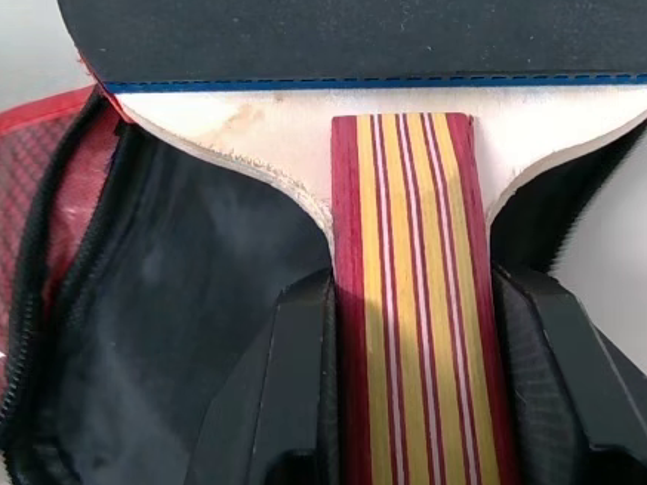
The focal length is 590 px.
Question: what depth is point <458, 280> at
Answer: 8.4 centimeters

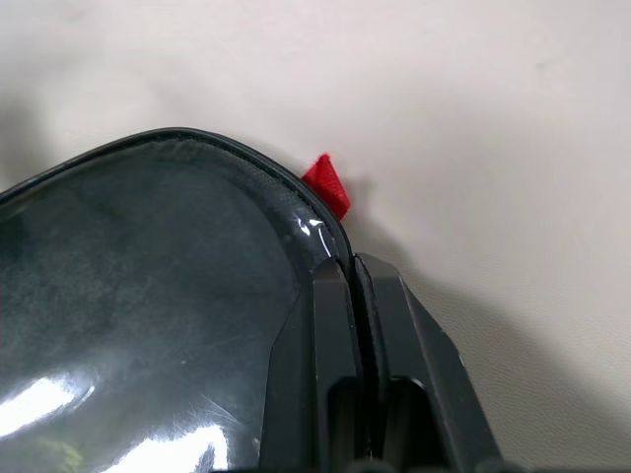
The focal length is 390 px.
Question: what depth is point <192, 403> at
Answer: 10.3 centimeters

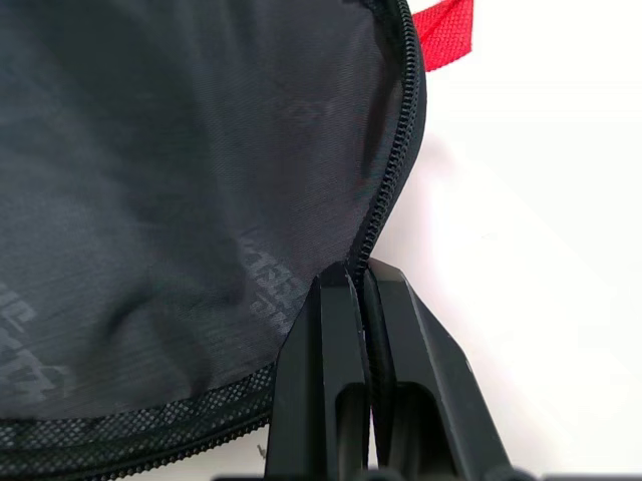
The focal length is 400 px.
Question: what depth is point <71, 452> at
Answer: 8.7 centimeters

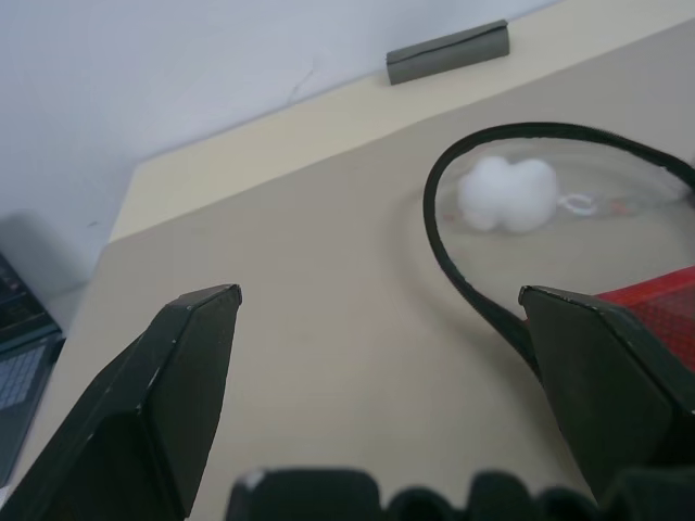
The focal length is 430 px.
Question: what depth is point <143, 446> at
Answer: 6.0 centimeters

